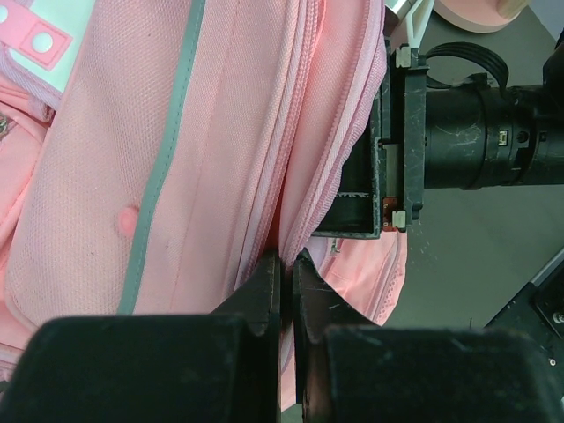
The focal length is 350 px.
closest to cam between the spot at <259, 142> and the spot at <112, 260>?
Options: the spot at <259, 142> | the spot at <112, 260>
the spot at <259, 142>
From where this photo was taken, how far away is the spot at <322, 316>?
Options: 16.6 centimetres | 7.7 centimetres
7.7 centimetres
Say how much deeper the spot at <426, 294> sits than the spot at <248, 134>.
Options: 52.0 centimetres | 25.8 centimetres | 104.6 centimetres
25.8 centimetres
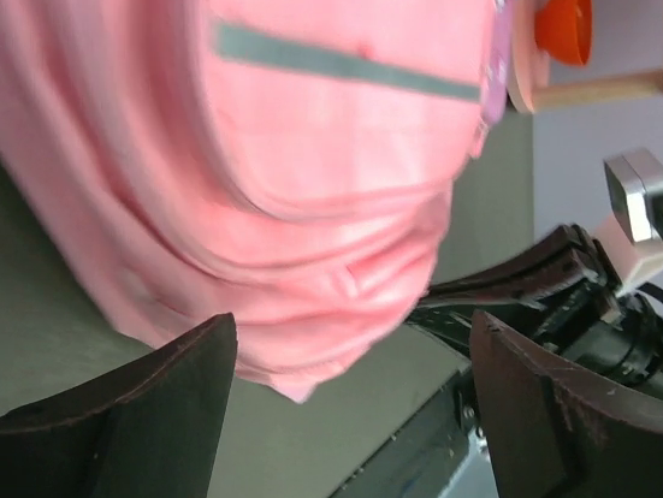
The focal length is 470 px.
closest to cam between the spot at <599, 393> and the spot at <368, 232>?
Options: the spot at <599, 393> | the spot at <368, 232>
the spot at <599, 393>
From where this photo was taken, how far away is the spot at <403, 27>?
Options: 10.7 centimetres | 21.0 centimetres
21.0 centimetres
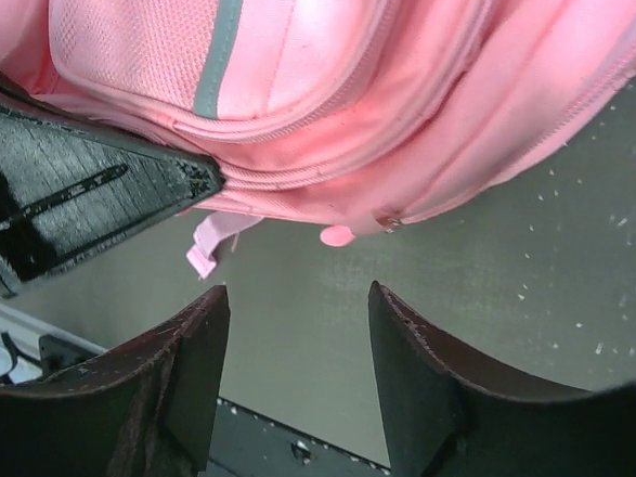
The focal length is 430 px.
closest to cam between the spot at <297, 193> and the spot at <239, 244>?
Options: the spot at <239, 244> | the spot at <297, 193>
the spot at <297, 193>
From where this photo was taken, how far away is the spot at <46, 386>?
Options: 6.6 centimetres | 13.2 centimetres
6.6 centimetres
